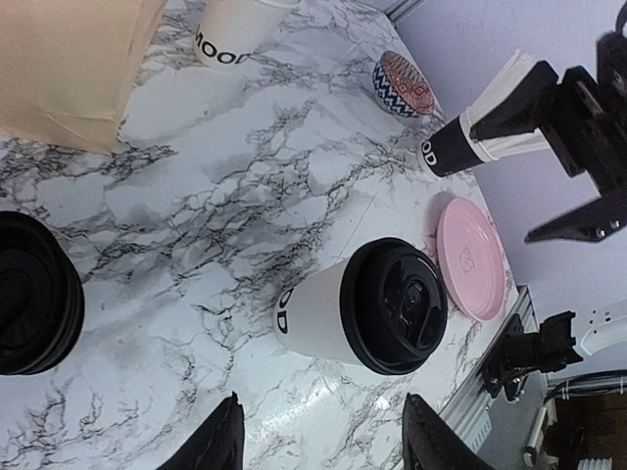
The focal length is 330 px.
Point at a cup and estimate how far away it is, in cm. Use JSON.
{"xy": [373, 310], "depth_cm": 17.5}
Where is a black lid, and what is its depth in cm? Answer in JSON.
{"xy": [393, 301], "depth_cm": 18.3}
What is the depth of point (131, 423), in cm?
18.5
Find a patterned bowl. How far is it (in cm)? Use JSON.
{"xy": [404, 93], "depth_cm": 42.4}
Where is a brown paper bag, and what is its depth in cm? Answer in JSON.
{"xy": [71, 53], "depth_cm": 12.2}
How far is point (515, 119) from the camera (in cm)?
20.2
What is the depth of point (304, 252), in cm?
31.7
